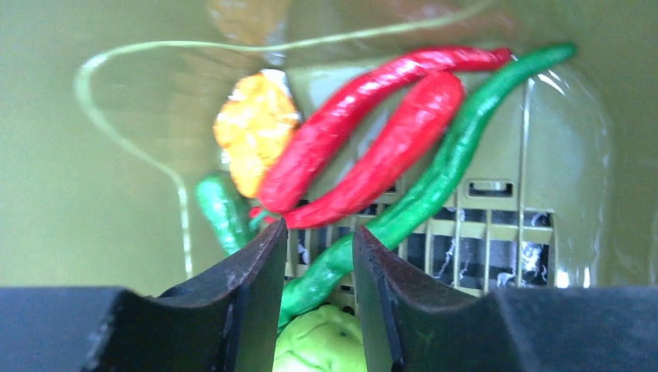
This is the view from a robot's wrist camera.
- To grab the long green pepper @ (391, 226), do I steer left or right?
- right
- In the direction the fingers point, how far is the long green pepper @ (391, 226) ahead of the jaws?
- 0.019 m
